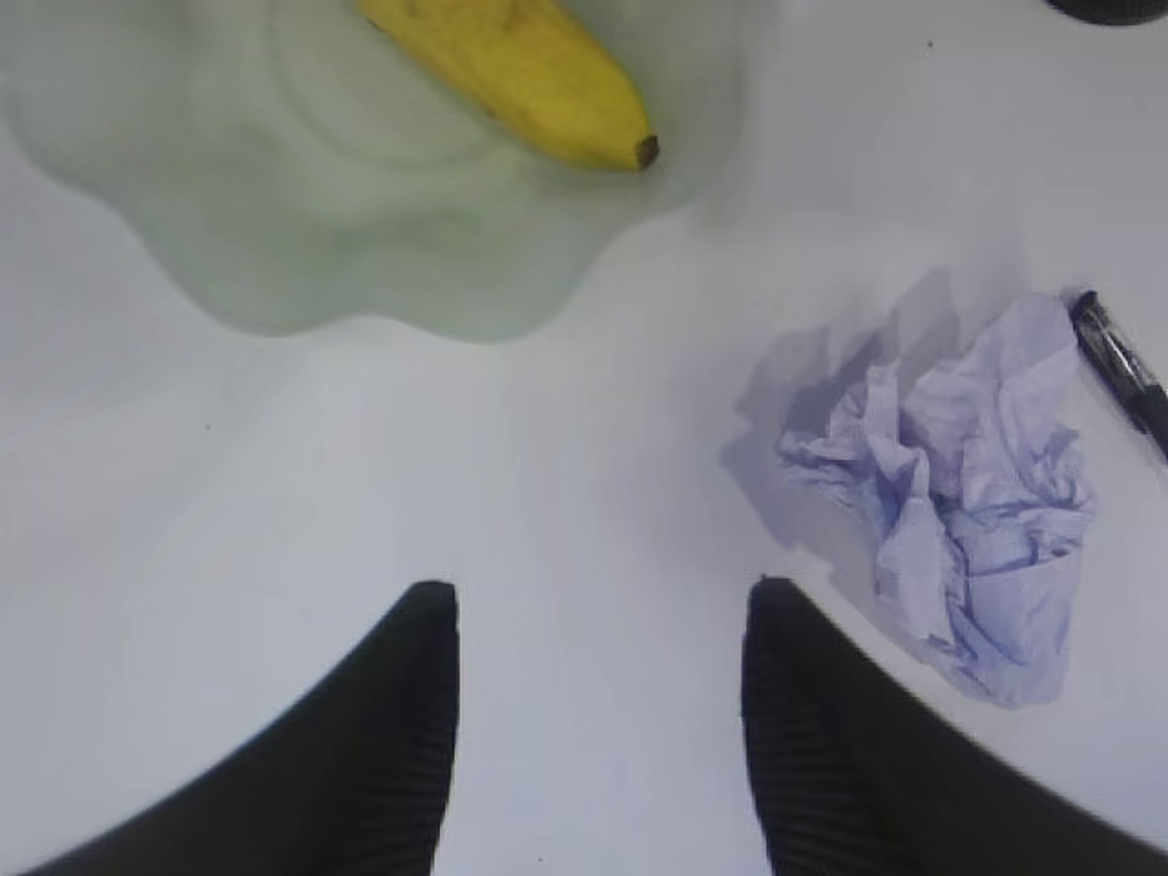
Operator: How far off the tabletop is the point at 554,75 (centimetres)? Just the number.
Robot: 4.6
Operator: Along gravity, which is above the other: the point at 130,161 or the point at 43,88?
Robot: point at 43,88
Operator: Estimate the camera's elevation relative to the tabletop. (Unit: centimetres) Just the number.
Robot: 29.8
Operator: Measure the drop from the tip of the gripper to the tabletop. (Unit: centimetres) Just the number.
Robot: 17.7
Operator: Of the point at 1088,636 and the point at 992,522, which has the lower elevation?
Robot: point at 1088,636
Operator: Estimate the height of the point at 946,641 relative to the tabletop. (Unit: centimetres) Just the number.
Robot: 4.2
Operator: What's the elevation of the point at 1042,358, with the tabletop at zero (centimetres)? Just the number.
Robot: 3.8
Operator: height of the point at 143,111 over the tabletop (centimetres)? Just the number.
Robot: 2.4
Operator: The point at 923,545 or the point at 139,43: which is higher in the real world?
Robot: point at 923,545
